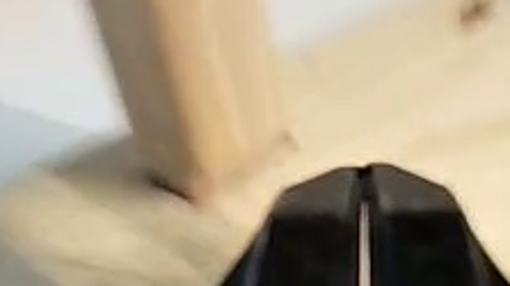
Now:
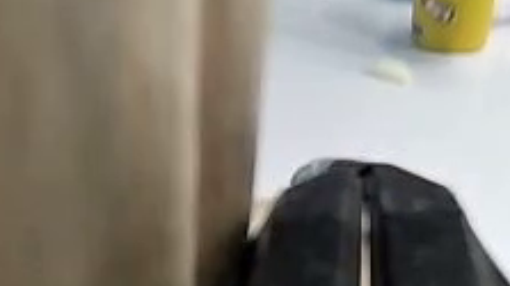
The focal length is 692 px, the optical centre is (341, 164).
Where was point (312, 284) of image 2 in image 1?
on the gripper
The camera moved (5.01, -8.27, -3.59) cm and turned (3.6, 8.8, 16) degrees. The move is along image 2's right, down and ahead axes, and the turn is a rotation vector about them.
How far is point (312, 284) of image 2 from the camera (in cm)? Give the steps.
Same point in image 1: it moves with the camera, so can't triangulate
Estimated depth ≈ 6.8 cm
